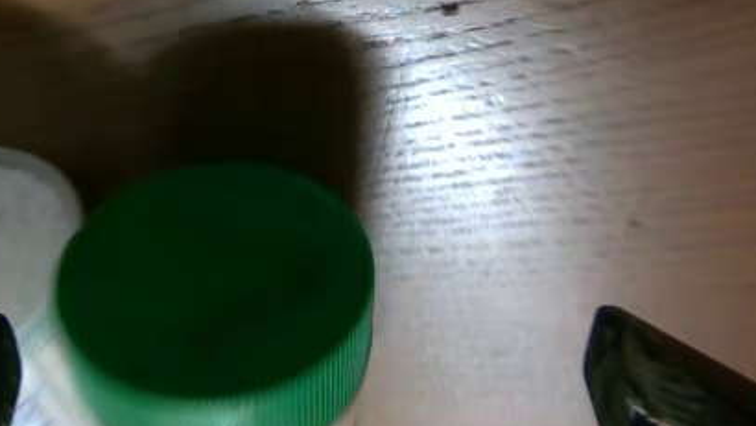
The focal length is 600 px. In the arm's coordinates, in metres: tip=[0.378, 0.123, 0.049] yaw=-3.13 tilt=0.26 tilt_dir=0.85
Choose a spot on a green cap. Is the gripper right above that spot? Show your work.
Green cap: pixel (216, 277)
Where the gripper would land: (336, 146)
Gap right in the picture ~ -0.018 m
Gap up in the picture ~ -0.007 m
Picture right, in the arm's axes = (cos(yaw), sin(yaw)) = (cos(-3.13), sin(-3.13)) = (-1.000, -0.012)
Picture up, in the arm's axes = (-sin(yaw), cos(yaw)) = (0.012, -1.000)
Move = gap right * picture right + gap up * picture up = -0.018 * (-1.000, -0.012) + (-0.007) * (0.012, -1.000) = (0.018, 0.007) m
New position = tip + move = (0.378, 0.123) + (0.018, 0.007) = (0.396, 0.130) m
Length of the move = sqrt(0.018**2 + 0.007**2) = 0.019 m
Lined up (within 0.02 m)? 0.019 < 0.02, so yes
